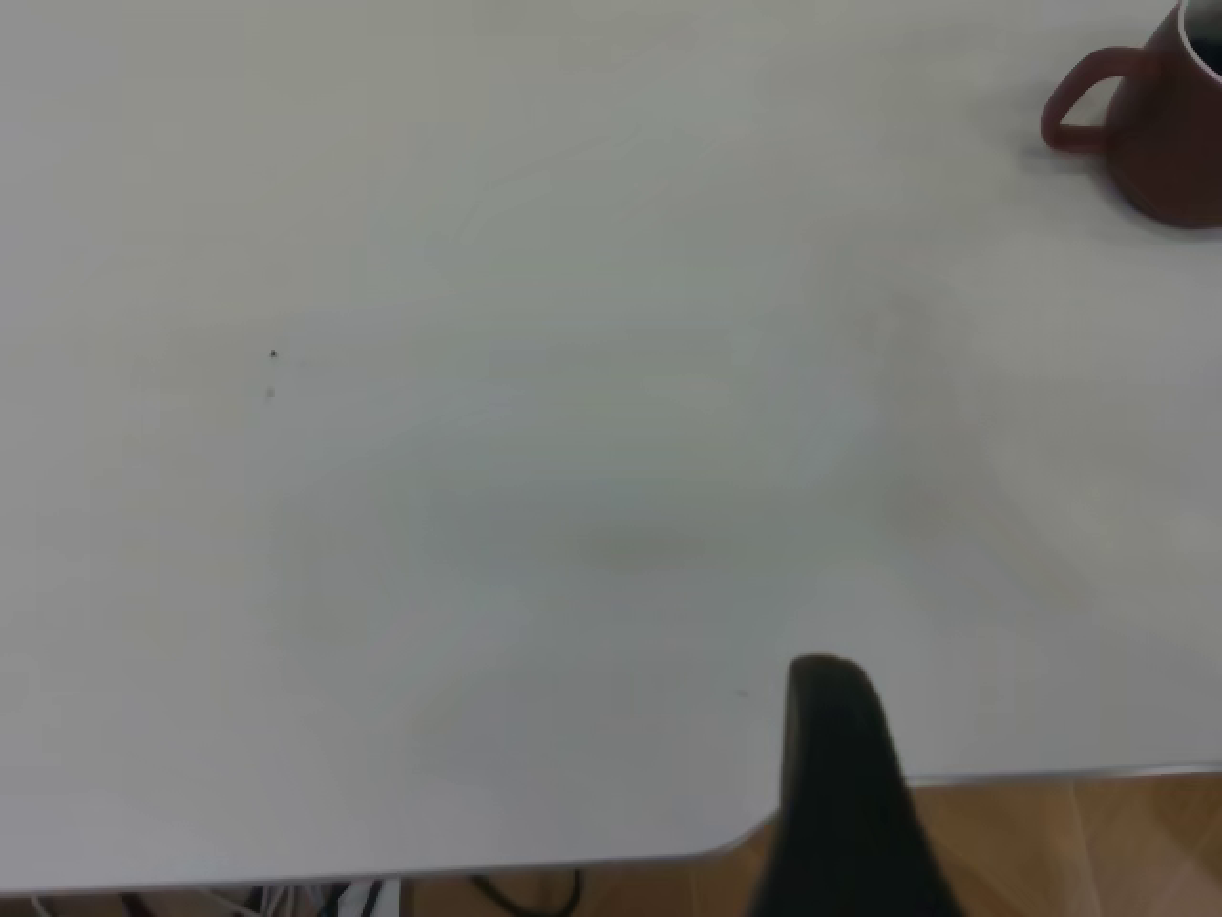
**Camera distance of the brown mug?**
around 52.2 cm

